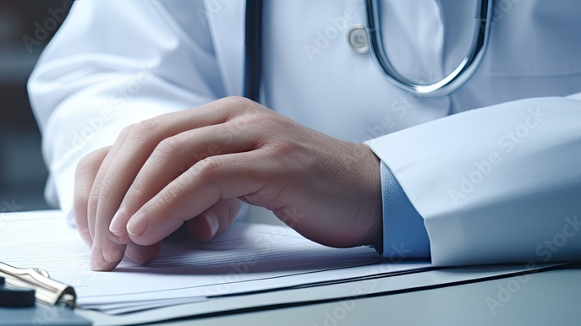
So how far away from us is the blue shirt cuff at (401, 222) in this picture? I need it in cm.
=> Around 61.7 cm.
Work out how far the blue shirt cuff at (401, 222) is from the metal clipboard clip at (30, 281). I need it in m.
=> roughly 0.222 m
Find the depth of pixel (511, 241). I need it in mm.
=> It's 590 mm away.
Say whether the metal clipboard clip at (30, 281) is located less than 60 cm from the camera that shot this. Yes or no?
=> Yes
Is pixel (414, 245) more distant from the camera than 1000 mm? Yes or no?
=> No
